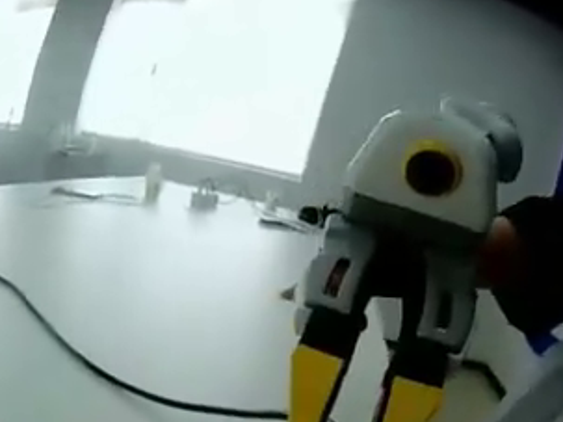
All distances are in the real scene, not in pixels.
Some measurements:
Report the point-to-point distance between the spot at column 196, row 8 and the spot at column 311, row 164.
139 cm
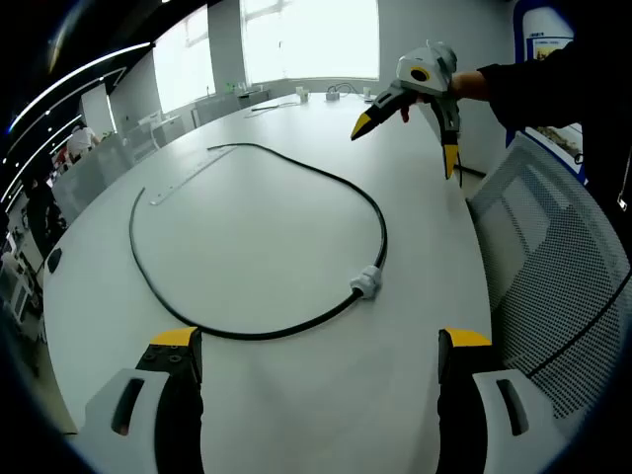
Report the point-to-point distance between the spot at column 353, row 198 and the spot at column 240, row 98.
291 cm
